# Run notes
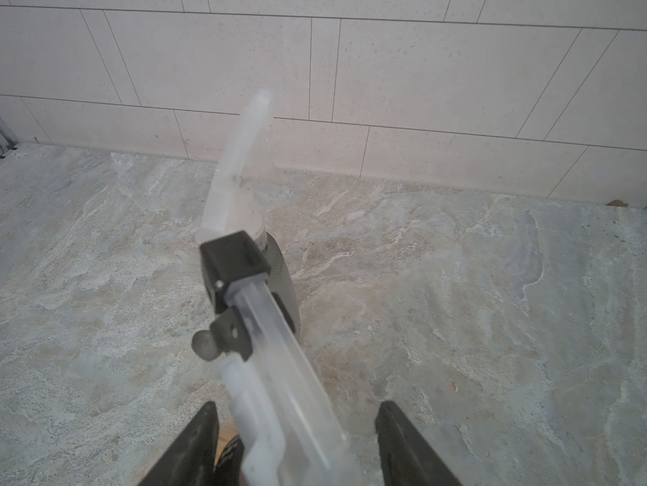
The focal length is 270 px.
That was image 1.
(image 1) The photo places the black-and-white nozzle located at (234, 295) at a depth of 11.0 centimetres.
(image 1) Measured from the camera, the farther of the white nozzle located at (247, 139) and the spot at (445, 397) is the spot at (445, 397).
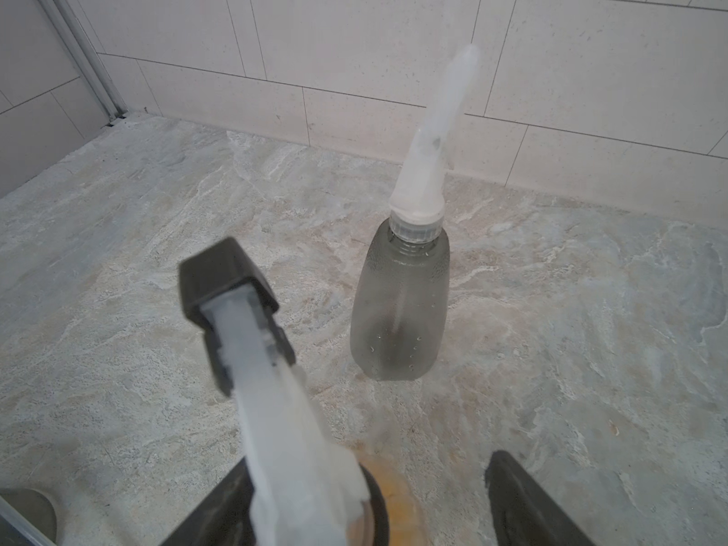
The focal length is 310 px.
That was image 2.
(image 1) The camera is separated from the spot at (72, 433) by 22.0 centimetres.
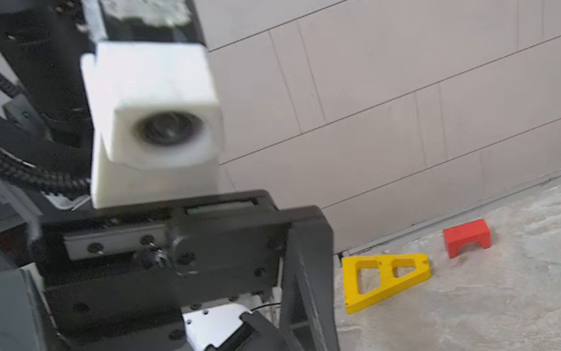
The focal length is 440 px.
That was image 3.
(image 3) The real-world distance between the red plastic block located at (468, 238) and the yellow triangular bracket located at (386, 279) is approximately 12.7 centimetres.
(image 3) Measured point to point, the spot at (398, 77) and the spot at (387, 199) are 18.3 centimetres apart.
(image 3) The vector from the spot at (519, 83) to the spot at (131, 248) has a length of 63.6 centimetres.
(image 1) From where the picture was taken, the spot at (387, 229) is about 40.3 centimetres away.
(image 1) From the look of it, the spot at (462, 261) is 37.8 centimetres from the camera.
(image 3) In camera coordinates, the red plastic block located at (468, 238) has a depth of 58.6 centimetres.
